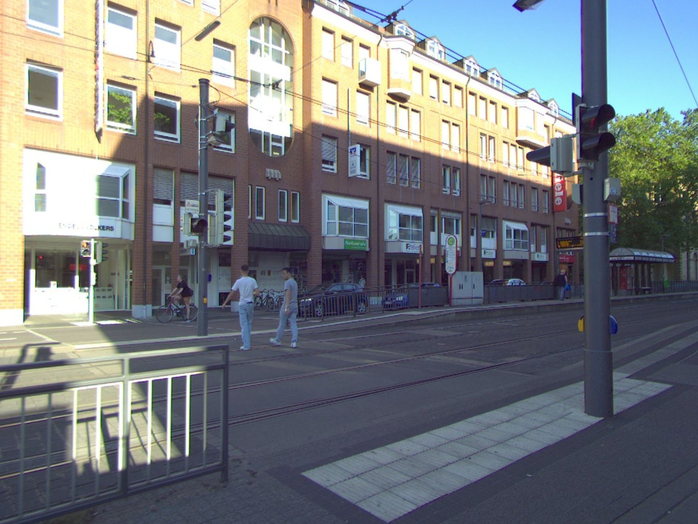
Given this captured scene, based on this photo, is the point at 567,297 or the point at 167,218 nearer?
the point at 167,218

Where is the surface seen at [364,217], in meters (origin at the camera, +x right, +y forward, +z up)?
(0.92, 28.74, 2.66)

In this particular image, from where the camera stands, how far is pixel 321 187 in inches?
1067

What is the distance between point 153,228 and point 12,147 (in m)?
6.02

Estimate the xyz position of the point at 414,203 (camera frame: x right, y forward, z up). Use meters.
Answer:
(4.63, 33.06, 3.94)

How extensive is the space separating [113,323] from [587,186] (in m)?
16.5

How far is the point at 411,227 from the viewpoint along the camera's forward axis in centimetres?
3276

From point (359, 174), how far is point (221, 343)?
69.0 ft

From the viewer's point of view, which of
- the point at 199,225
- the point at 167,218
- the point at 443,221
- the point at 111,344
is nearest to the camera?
the point at 111,344

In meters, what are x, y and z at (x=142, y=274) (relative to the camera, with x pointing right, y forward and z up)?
(-9.12, 20.04, -0.53)

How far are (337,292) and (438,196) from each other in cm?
2078

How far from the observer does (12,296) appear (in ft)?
55.1

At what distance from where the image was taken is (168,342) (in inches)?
399

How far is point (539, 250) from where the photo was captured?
148 ft

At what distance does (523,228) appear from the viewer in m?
42.5

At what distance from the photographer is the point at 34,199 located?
21.2m

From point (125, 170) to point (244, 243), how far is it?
254 inches

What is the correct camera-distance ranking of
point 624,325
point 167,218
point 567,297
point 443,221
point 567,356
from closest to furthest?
point 567,356 → point 624,325 → point 167,218 → point 567,297 → point 443,221

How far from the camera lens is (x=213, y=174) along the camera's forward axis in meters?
22.7

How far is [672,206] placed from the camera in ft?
170

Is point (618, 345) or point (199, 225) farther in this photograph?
point (199, 225)

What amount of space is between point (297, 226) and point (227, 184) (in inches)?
201

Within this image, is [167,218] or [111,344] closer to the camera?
[111,344]
